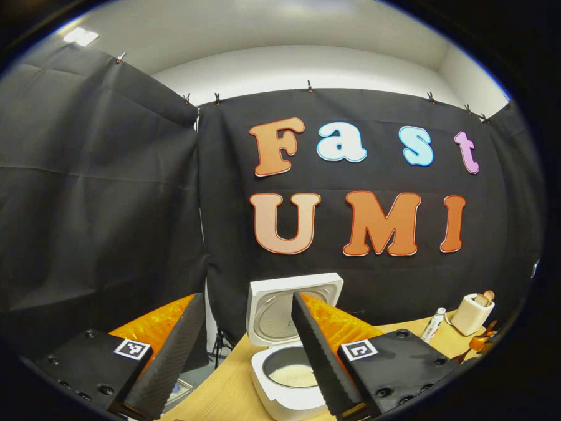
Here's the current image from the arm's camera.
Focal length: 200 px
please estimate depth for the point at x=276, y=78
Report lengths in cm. About 87.0 cm
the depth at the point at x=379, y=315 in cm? About 69.1 cm
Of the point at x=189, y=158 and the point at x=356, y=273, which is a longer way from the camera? The point at x=189, y=158
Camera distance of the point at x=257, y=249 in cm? About 83.7 cm
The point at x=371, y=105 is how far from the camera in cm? About 75.7 cm
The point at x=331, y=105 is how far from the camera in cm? About 79.0 cm
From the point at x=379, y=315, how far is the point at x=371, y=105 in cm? About 106.9 cm
